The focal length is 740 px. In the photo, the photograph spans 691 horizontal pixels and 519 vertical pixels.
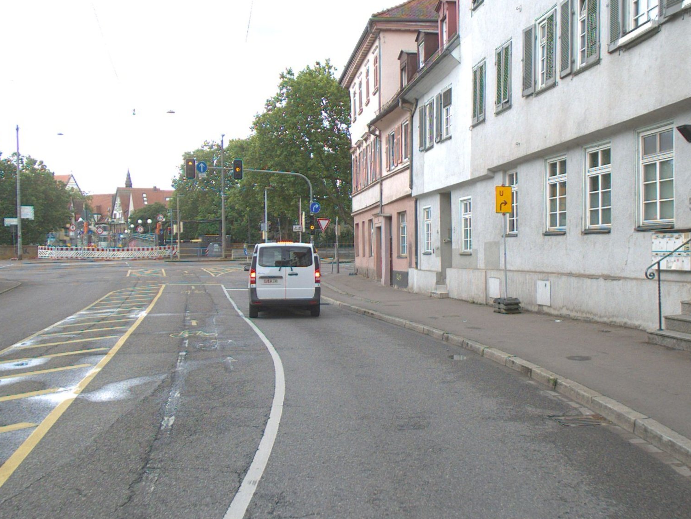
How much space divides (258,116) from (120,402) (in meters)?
59.1

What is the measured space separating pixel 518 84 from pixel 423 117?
29.2 feet

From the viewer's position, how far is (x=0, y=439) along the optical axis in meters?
6.59

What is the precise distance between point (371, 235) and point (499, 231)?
18924mm

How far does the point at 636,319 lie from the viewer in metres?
13.1

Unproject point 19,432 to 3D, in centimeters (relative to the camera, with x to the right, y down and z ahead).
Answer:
(-297, 150, 696)

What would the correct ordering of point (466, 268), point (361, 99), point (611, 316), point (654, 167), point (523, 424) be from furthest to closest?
point (361, 99) → point (466, 268) → point (611, 316) → point (654, 167) → point (523, 424)

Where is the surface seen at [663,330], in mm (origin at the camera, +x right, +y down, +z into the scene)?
(4862, 1028, 11150)

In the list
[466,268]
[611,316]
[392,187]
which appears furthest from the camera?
[392,187]

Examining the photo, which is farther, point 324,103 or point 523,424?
point 324,103

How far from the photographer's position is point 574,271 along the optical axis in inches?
619

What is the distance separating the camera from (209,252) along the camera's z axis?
234ft

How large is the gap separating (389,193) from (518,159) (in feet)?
48.0

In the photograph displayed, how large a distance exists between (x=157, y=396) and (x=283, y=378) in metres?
1.72

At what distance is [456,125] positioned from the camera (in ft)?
75.5

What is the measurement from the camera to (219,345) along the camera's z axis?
13.5 meters

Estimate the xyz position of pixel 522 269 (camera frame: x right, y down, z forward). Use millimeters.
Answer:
(4448, 241, 18467)

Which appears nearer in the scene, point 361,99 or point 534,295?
point 534,295

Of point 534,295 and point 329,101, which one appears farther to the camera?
point 329,101

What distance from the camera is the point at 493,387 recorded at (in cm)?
896

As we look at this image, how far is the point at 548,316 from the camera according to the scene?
53.5 feet

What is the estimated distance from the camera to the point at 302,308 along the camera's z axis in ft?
65.2

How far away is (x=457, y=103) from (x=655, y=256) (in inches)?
462
